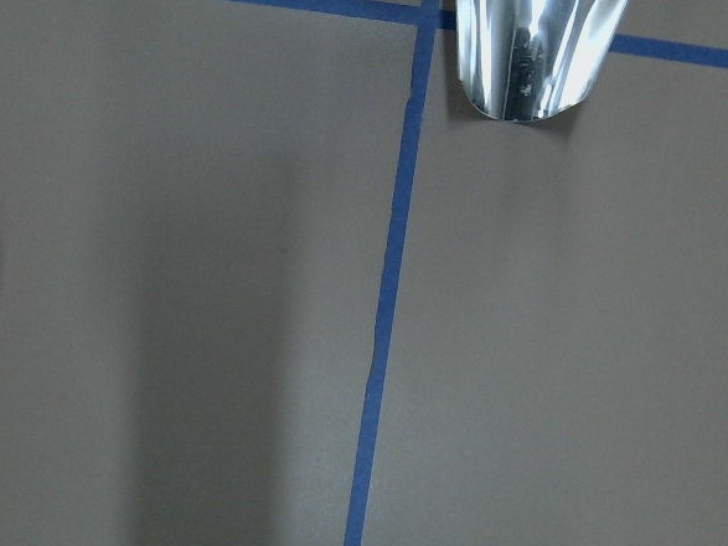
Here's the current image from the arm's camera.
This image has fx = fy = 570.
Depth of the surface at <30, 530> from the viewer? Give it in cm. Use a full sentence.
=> In camera coordinates, the surface at <30, 530> has a depth of 34 centimetres.
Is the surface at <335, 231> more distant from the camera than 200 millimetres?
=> yes
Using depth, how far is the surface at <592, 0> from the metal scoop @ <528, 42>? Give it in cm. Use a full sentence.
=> Measured point to point, the surface at <592, 0> and the metal scoop @ <528, 42> are 3 centimetres apart.
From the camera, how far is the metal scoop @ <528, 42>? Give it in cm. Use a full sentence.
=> From the lens, the metal scoop @ <528, 42> is about 29 centimetres away.
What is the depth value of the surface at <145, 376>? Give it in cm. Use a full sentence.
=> The surface at <145, 376> lies at roughly 33 centimetres from the camera.
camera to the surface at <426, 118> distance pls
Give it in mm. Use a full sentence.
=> From where the picture was taken, the surface at <426, 118> is about 317 millimetres away.
